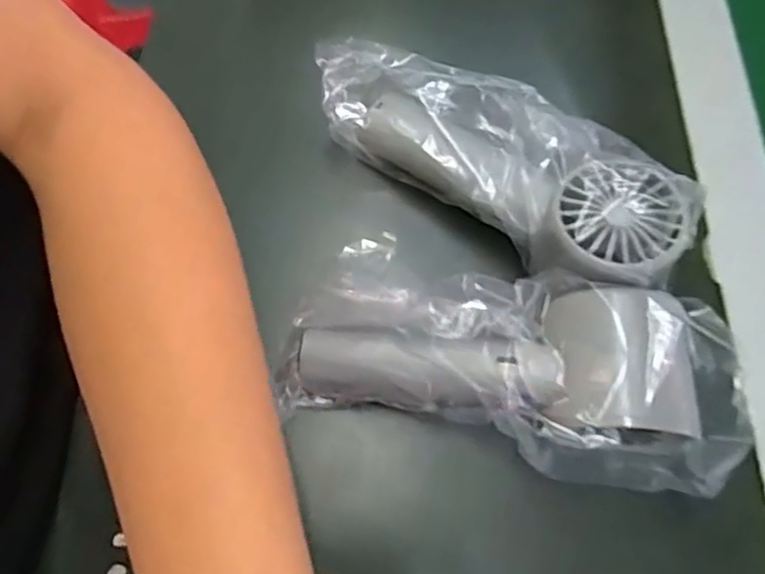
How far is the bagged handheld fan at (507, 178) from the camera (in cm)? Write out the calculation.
Opposite edges: (321, 45), (674, 266)
Physical size ≈ 19.7 cm
Size in the image = √((674 − 321)² + (266 − 45)²) = 416 px
Focal length ≈ 670 px
Depth = focal length × physical size / size in the image = 670 × 19.7 / 416 = 31.7 cm
